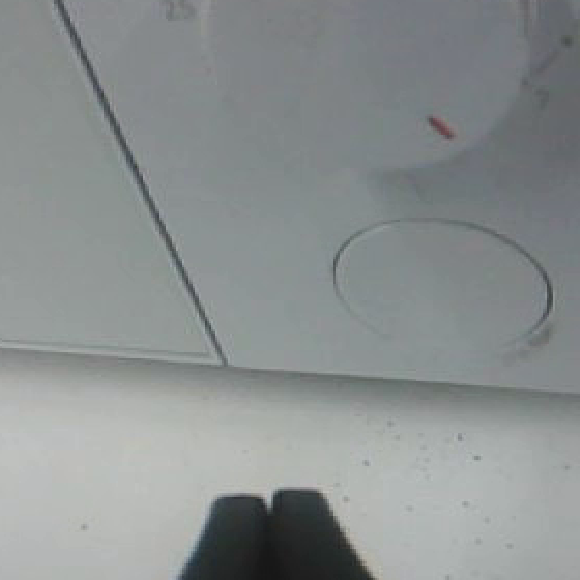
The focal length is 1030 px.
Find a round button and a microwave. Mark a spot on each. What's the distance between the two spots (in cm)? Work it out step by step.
Round button: at (442, 282), depth ≈ 15.9 cm
Microwave: at (378, 106), depth ≈ 11.6 cm
Difference in the image plane ≈ 2.4 cm
Depth difference = 15.9 − 11.6 = 4.3 cm
Total distance = √(difference in the image plane² + depth difference²) = √(2.4² + 4.3²) = 4.9 cm
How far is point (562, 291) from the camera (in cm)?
15.4
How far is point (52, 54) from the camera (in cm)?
14.5
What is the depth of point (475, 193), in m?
0.143
